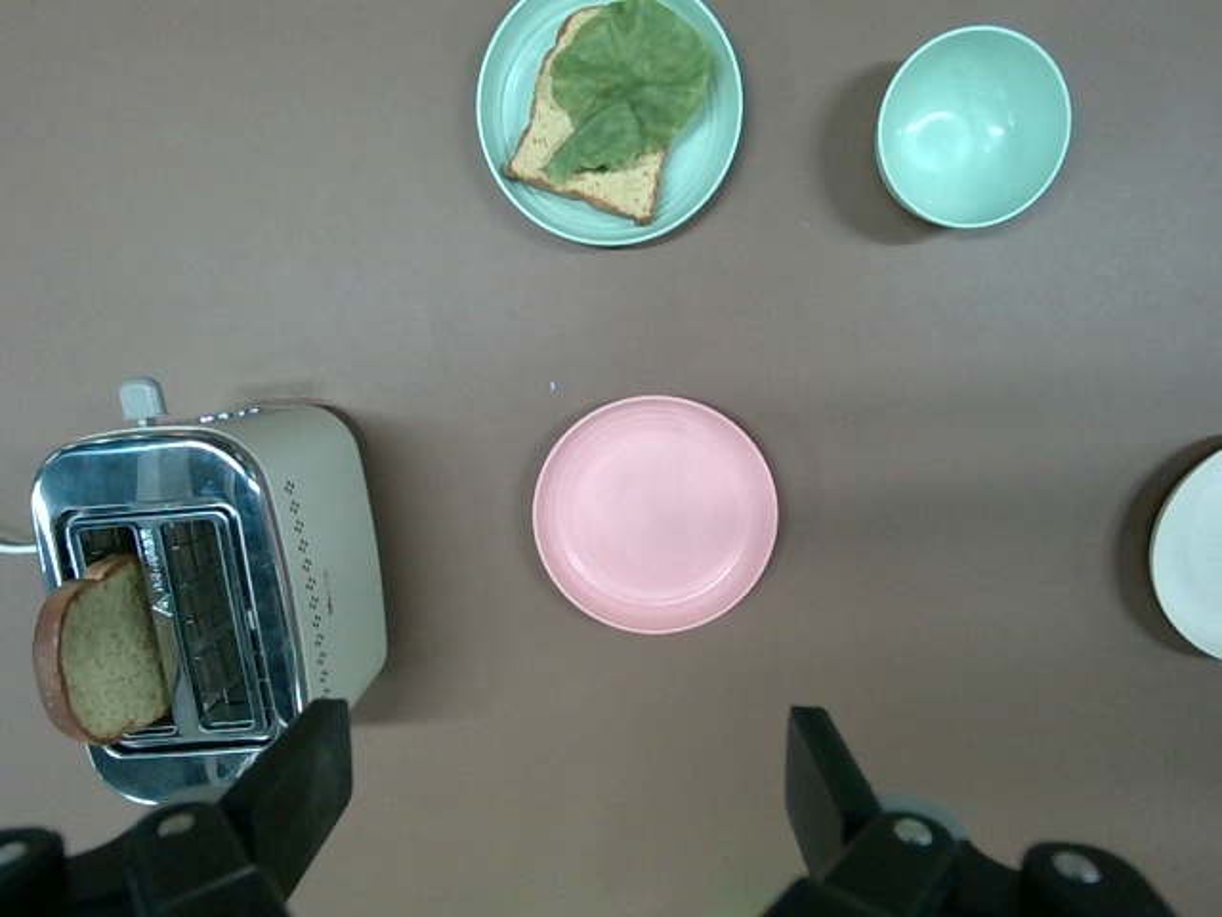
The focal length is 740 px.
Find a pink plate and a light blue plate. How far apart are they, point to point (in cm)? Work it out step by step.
Pink plate: pixel (655, 495), depth ≈ 61.9 cm
Light blue plate: pixel (701, 151), depth ≈ 56.3 cm
Offset in the image plane ≈ 26.6 cm
Depth offset = 61.9 - 56.3 = 5.6 cm
Total distance = √(offset in the image plane² + depth offset²) = √(26.6² + 5.6²) = 27.2 cm
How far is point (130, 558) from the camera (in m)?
0.46
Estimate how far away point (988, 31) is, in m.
0.51
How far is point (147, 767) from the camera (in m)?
0.48
